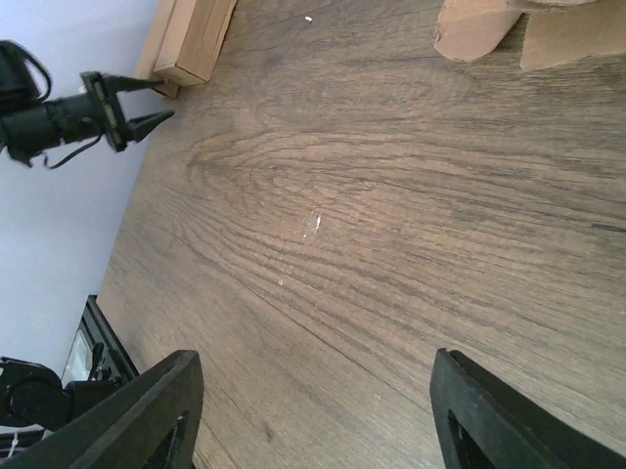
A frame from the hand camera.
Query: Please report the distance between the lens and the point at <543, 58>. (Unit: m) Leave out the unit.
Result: 0.201
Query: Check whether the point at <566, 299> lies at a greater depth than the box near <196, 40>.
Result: nope
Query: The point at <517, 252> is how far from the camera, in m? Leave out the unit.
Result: 0.202
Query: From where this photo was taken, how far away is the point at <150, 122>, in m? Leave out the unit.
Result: 0.539
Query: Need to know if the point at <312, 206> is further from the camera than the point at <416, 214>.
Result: yep
